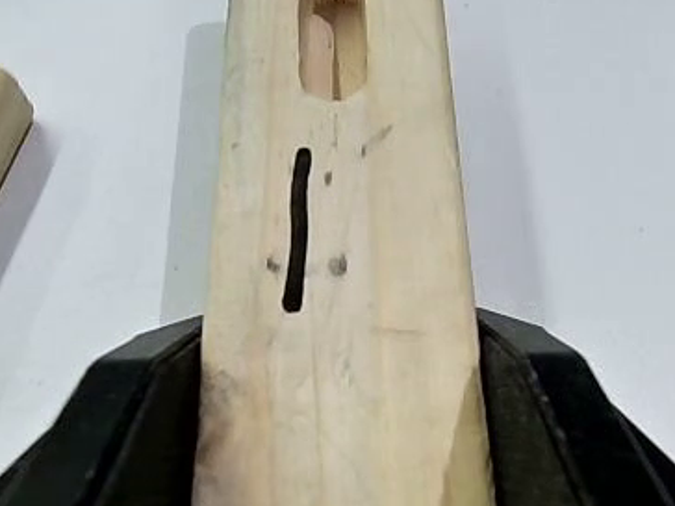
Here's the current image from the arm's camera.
point column 538, row 169 depth estimate: 18.5 centimeters
point column 458, row 399 depth (from camera): 7.9 centimeters
point column 314, row 78 depth: 11.1 centimeters
camera depth of point column 288, row 380: 8.1 centimeters
straight-line distance point column 288, row 380 to point column 314, row 78: 6.0 centimeters
point column 412, row 462 depth (from camera): 7.5 centimeters
